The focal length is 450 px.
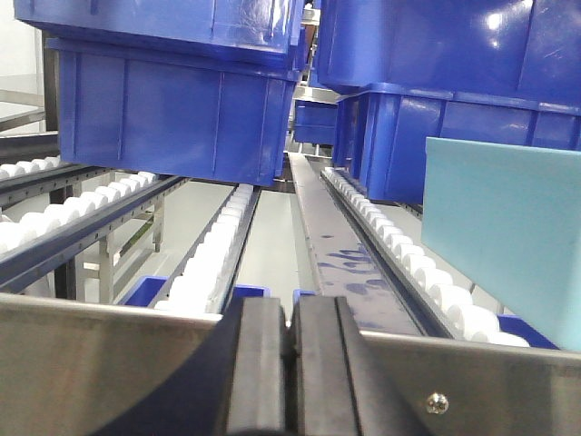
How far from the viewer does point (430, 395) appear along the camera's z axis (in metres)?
0.172

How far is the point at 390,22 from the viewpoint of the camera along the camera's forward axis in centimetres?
69.7

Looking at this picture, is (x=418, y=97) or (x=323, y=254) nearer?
(x=323, y=254)

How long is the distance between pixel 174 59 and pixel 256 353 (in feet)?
1.966

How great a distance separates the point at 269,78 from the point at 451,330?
1.554ft

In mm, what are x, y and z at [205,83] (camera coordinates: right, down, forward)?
(-106, -164, 641)

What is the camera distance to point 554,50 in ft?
2.322

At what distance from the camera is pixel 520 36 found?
27.50 inches

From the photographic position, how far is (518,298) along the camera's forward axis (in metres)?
0.291

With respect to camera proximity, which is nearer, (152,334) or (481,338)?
(152,334)

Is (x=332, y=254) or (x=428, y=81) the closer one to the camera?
(x=332, y=254)

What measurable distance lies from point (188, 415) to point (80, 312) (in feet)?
0.388

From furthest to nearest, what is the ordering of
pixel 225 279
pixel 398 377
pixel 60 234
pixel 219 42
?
pixel 219 42 > pixel 60 234 > pixel 225 279 > pixel 398 377

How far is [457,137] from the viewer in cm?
63.8

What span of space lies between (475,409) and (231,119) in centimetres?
55.1

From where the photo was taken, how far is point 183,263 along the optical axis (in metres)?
0.327

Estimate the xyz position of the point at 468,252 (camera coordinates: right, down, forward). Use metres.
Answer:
(0.155, 0.045, 0.371)

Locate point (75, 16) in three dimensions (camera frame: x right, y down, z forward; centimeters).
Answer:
(-25.3, -22.4, 55.8)

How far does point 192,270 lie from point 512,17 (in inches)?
25.70

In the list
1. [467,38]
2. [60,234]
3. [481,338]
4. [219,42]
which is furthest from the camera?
[467,38]

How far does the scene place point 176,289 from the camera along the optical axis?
276 millimetres

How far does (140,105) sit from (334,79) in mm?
313

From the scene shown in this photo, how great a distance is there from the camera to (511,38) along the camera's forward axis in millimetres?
700
